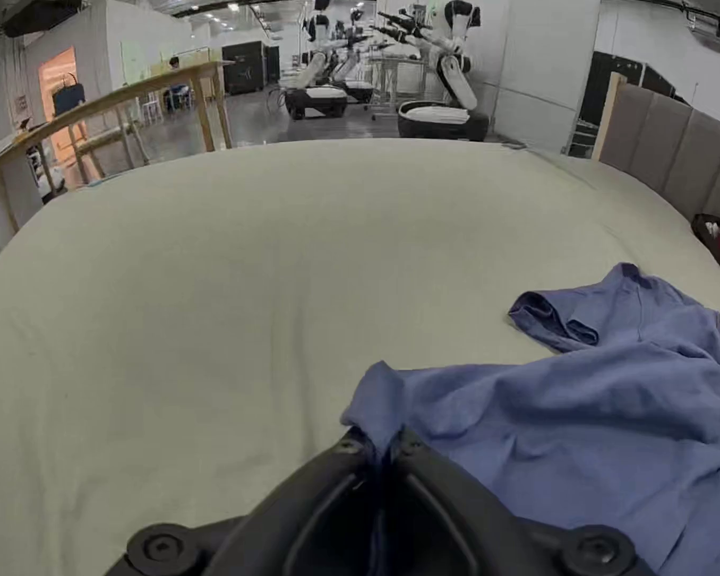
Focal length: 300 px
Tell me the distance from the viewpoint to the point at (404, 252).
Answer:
Looks like 0.345 m.
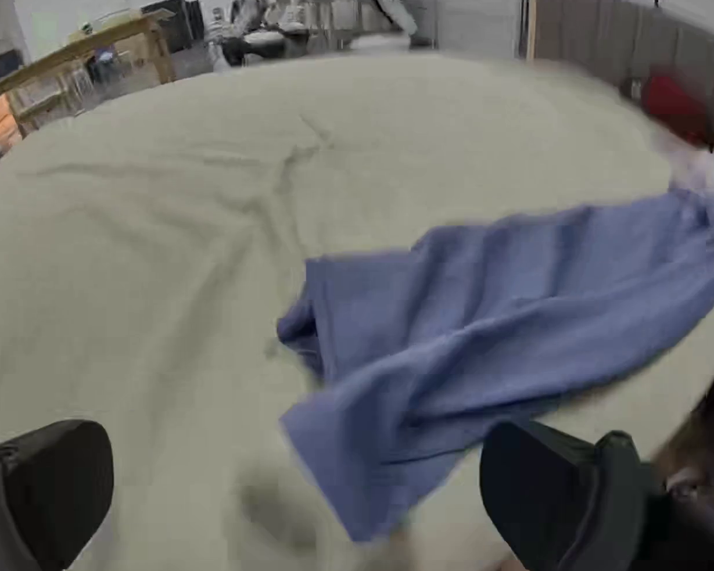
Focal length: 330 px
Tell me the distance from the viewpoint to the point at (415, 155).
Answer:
Looks like 0.326 m.
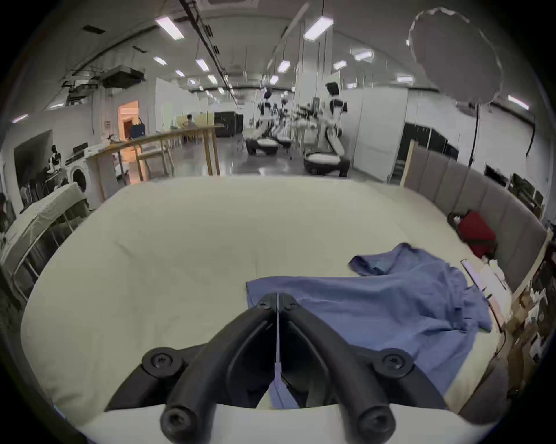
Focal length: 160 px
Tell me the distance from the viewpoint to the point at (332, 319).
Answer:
Looks like 0.237 m.
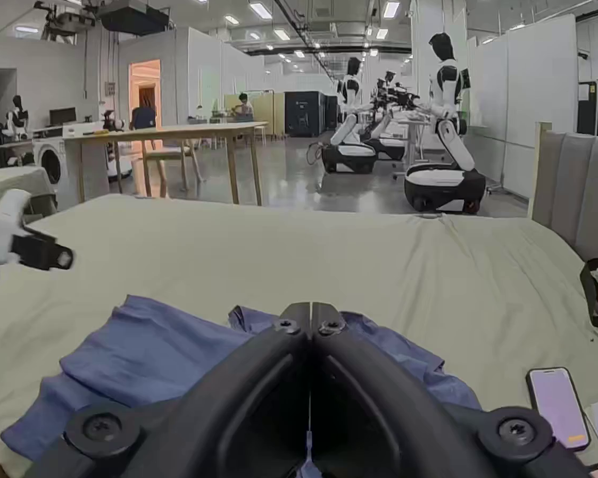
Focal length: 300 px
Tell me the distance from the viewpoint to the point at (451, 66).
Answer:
Looks like 1.869 m.
